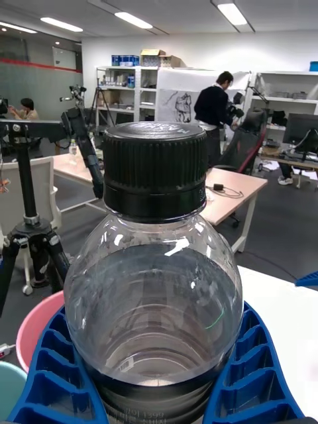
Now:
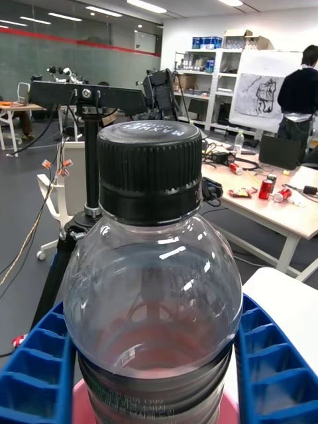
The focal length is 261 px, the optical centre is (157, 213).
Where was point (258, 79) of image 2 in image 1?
[175, 94]
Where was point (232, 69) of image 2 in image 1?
[151, 85]
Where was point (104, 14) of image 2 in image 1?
[17, 30]
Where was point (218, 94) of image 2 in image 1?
[142, 107]
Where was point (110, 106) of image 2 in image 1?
[36, 136]
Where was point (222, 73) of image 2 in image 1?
[143, 88]
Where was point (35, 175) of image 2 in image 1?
out of view
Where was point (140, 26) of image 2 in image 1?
[57, 43]
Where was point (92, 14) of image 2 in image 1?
[4, 29]
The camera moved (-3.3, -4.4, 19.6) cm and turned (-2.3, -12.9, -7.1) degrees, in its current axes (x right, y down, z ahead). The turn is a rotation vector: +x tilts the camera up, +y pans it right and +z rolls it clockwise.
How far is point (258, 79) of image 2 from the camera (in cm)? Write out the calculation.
In image 1: (175, 94)
Lens distortion: small
With the camera's turn undone = (175, 94) rotated by (2.3, 12.9, 7.1) degrees = (254, 82)
Parallax in x = 254 − 258 = -4 px, too small to triangulate
Estimated depth ≈ 538.4 cm
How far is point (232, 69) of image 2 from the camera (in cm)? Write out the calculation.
In image 1: (151, 85)
Lens distortion: small
With the camera's turn undone = (151, 85) rotated by (2.3, 12.9, 7.1) degrees = (228, 72)
Parallax in x = 228 − 232 = -4 px, too small to triangulate
Estimated depth ≈ 627.5 cm
